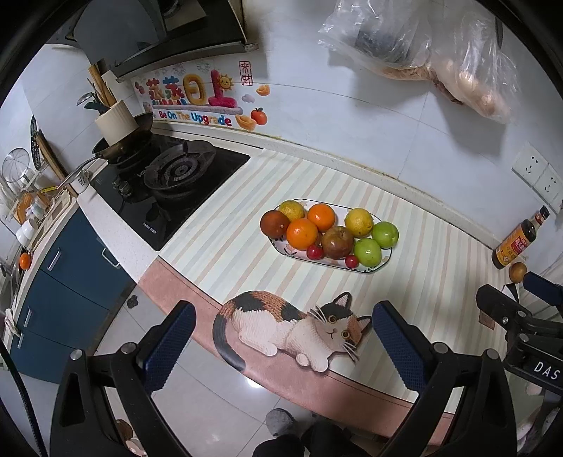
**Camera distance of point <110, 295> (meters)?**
It's roughly 1.026 meters from the lens.

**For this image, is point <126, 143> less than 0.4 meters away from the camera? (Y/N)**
N

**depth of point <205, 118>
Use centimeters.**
Approximately 70.0 centimeters.

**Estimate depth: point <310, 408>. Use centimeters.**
Close to 28.8 centimeters.

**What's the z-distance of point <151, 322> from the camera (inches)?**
It's about 43.7 inches away.

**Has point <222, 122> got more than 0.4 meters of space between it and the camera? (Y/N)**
Y

